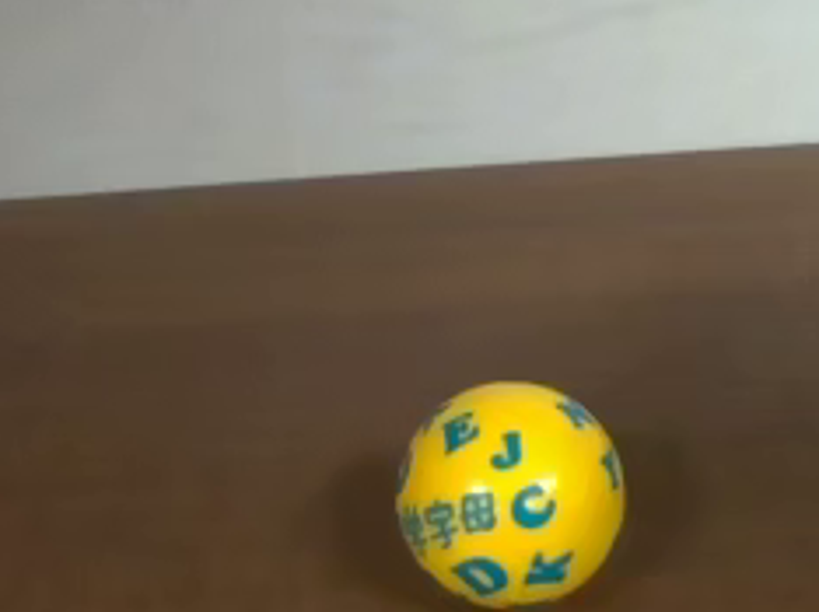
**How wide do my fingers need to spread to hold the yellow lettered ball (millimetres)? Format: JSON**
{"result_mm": 62}

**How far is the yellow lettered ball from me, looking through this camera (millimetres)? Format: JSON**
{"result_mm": 302}

